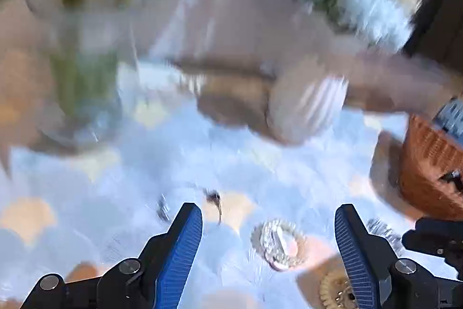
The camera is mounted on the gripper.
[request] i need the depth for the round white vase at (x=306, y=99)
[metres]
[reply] The depth is 0.335 metres.
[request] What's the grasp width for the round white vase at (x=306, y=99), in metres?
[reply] Somewhere near 0.087 metres.
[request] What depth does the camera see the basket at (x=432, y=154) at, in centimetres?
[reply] About 48.3 centimetres from the camera.
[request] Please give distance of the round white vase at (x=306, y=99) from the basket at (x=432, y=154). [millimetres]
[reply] The distance is about 309 millimetres.
